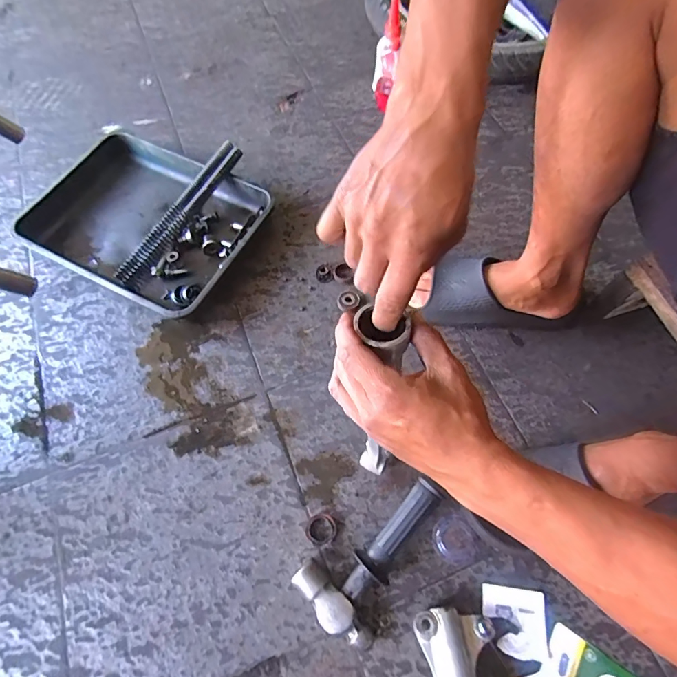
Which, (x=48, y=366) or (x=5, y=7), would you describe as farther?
(x=5, y=7)

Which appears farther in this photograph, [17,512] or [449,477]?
[17,512]

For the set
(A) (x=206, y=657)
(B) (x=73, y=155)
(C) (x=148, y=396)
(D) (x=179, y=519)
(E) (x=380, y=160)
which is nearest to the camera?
(E) (x=380, y=160)

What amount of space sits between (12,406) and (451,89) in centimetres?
66.8

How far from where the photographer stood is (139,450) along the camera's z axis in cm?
54.5

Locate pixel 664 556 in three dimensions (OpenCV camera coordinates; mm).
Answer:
(194, 130, 243)

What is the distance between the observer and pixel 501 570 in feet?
1.584

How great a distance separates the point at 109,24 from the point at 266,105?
497 millimetres

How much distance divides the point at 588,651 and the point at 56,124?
1.205 metres

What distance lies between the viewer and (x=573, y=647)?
44.6 centimetres

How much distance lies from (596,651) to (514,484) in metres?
0.341

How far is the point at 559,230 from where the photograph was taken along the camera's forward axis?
0.466 meters

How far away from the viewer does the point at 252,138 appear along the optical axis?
785 millimetres

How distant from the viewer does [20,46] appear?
0.939 meters

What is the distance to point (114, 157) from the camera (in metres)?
0.734

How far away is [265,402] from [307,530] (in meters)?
0.176

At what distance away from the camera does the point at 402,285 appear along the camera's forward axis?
0.277 metres

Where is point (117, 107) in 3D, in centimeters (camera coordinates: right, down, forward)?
(-45.4, -47.4, 83.8)

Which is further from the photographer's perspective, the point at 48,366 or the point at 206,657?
the point at 48,366

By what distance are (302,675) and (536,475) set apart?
1.202ft

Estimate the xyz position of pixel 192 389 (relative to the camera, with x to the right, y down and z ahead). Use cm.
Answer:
(-20.8, 7.3, 58.3)

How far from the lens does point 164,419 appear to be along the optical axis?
0.564m

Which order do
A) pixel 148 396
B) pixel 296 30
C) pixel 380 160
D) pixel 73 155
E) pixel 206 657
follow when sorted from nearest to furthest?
pixel 380 160 < pixel 206 657 < pixel 148 396 < pixel 73 155 < pixel 296 30
